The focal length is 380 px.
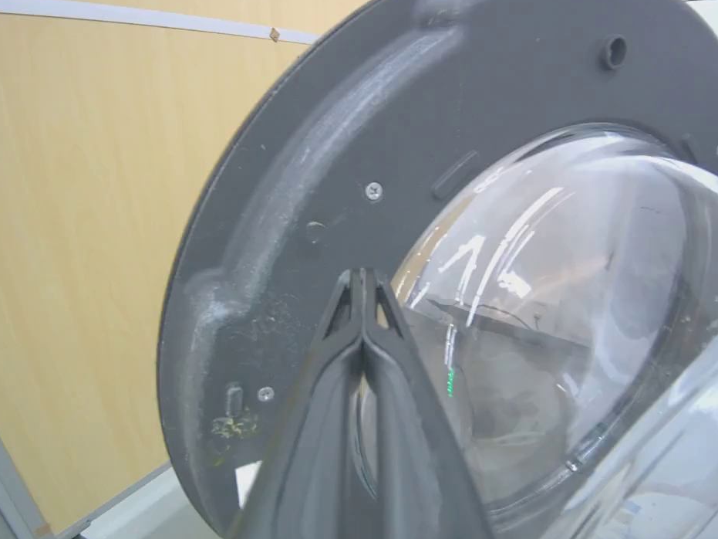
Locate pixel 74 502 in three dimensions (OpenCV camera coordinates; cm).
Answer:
(-42.3, 34.6, 55.6)

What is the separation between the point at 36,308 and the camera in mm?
422

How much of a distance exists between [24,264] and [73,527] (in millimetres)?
431

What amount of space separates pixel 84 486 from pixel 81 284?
1.095 ft

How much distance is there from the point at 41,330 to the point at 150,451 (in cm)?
32.9

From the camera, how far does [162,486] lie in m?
0.719

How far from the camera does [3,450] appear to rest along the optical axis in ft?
1.383

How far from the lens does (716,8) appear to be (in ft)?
0.958

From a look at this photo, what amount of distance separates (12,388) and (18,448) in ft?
0.268

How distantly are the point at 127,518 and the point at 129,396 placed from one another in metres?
0.266

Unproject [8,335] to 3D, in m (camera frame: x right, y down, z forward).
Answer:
(-0.380, 0.071, 0.404)

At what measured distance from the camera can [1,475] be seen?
426 millimetres

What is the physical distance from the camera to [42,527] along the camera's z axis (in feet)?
1.625

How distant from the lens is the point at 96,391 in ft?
1.728

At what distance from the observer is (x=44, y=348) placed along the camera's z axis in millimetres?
440

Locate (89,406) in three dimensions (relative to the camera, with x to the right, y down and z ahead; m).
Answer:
(-0.371, 0.188, 0.520)

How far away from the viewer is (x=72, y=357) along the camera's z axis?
0.476 meters
